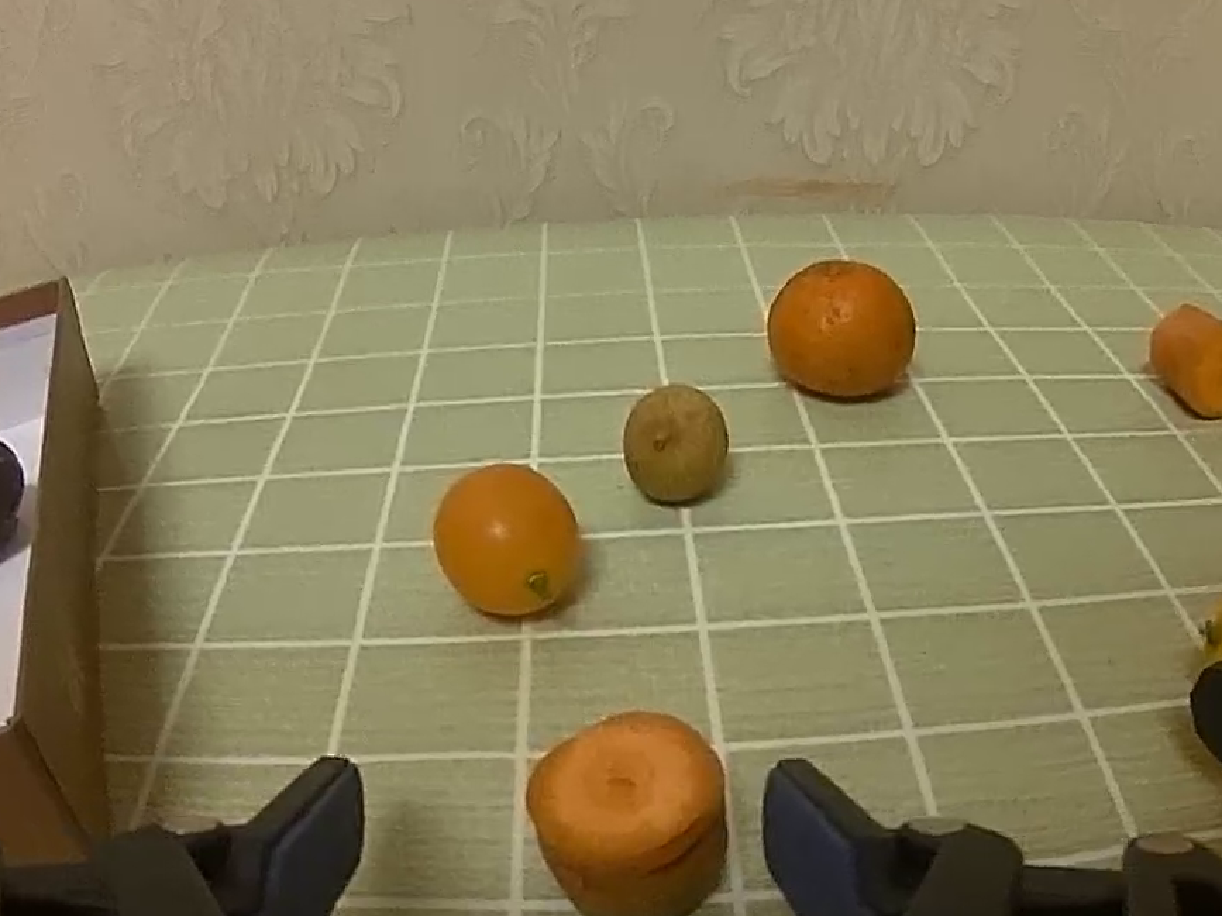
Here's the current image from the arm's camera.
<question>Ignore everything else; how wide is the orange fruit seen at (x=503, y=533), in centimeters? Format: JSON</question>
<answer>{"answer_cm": 3.1}</answer>
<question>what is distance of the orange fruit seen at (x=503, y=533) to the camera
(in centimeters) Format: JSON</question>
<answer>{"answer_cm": 21.8}</answer>
